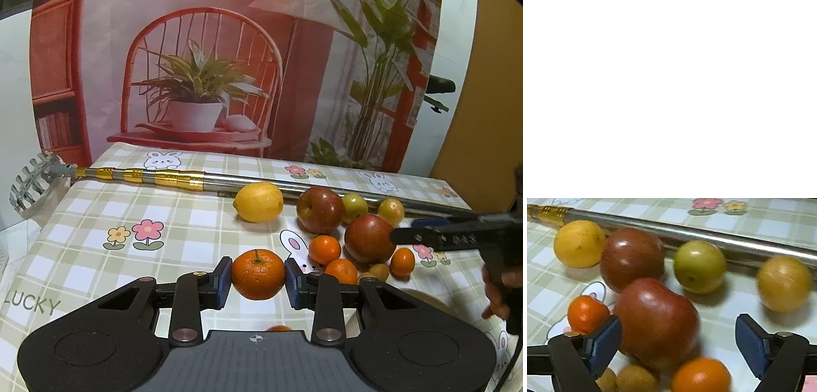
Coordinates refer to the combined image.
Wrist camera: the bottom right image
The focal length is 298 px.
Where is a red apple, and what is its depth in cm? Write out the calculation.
Position in the image: (658, 323)
Endpoints: (616, 302), (693, 350)
Span in pixels = √((693 - 616)² + (350 - 302)²) = 91 px
Real span ≈ 6.4 cm
Distance = focal length × real span / span in pixels = 298 × 6.4 / 91 = 21.0 cm
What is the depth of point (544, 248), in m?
0.382
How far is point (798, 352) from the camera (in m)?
0.083
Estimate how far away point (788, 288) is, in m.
0.215
